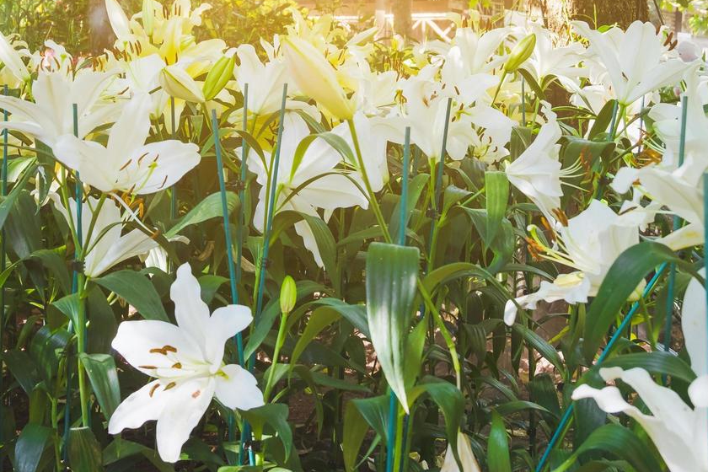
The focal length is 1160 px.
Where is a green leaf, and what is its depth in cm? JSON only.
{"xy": [390, 308], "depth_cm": 140.4}
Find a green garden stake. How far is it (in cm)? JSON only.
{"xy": [227, 247], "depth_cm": 163.7}
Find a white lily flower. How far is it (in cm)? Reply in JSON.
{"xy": [184, 367], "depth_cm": 147.5}
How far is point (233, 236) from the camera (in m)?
1.710
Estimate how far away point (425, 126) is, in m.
1.643
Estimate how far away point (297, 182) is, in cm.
160.3
